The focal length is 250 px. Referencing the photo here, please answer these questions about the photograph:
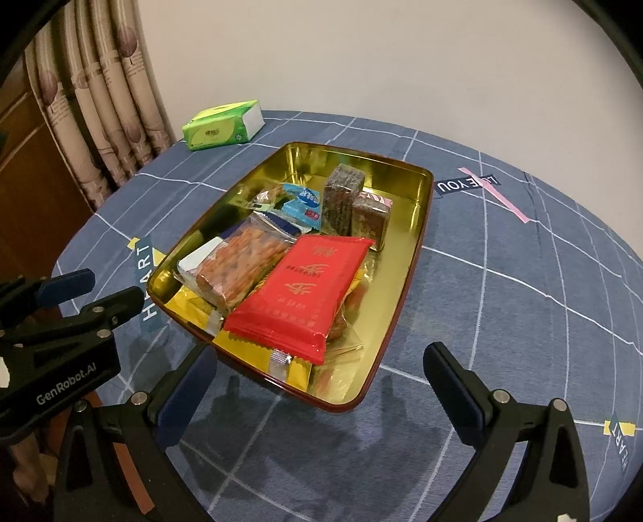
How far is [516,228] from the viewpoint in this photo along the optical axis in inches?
9.37

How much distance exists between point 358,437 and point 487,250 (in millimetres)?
219

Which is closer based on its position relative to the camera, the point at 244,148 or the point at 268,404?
the point at 268,404

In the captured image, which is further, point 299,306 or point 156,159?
point 156,159

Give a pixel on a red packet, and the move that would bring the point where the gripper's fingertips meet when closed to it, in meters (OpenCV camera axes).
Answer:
[305, 289], offset (-0.010, -0.027, 0.013)

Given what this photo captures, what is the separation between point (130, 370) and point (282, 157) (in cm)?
28.1

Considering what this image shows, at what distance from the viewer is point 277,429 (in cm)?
14.2

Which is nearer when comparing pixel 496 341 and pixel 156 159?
pixel 496 341

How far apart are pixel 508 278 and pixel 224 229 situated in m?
0.290

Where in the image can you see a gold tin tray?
(406, 257)

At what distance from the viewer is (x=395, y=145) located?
35.0 cm

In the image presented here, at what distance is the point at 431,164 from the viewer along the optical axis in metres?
0.317

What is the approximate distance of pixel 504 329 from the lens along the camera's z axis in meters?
0.170

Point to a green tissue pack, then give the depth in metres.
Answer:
(223, 125), 0.354 metres

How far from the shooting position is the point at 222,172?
328 millimetres

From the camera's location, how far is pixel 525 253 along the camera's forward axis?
0.706ft

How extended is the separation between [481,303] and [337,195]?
15.9cm

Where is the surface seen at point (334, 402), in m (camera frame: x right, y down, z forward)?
(0.010, 0.088, 0.152)

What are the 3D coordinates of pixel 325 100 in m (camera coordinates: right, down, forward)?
(0.011, -0.361, 0.428)

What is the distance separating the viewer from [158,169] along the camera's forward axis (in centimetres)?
37.9
